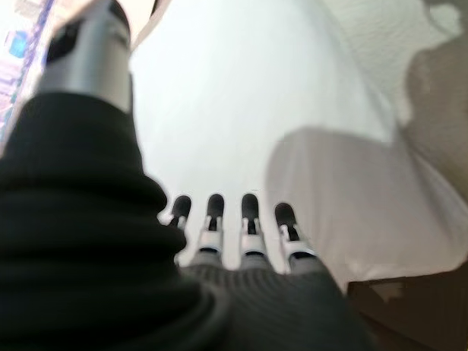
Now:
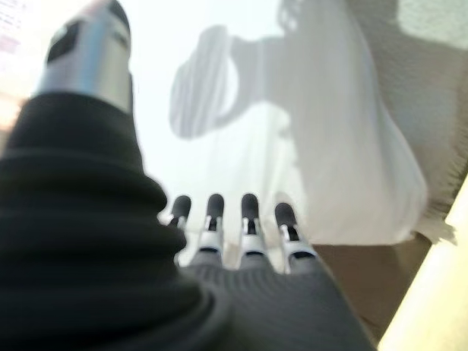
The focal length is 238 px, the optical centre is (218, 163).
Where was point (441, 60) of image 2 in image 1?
[442, 106]
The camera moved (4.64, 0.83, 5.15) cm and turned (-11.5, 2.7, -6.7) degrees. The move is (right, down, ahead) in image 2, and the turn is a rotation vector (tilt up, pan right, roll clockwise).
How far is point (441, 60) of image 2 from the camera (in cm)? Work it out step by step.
In image 1: (442, 106)
Lens distortion: too large to triangulate
Depth by eye ≈ 28.7 cm
